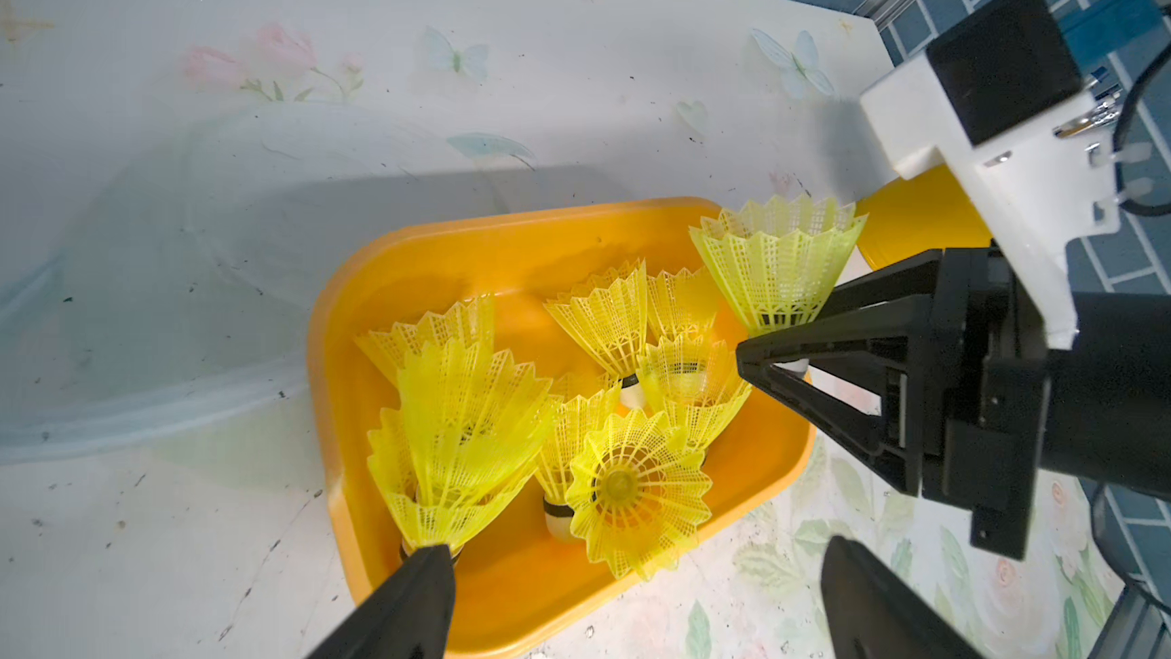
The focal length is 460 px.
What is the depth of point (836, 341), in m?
0.17
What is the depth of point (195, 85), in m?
0.23
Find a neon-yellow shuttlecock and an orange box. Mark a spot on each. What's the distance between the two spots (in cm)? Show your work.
Neon-yellow shuttlecock: at (640, 487), depth ~ 23.9 cm
Orange box: at (531, 586), depth ~ 20.5 cm
Gap in the image plane ~ 5.6 cm
Depth gap = 23.9 - 20.5 = 3.4 cm
Total distance = sqrt(gap in the image plane**2 + depth gap**2) = sqrt(5.6**2 + 3.4**2) = 6.6 cm
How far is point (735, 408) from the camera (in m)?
0.24
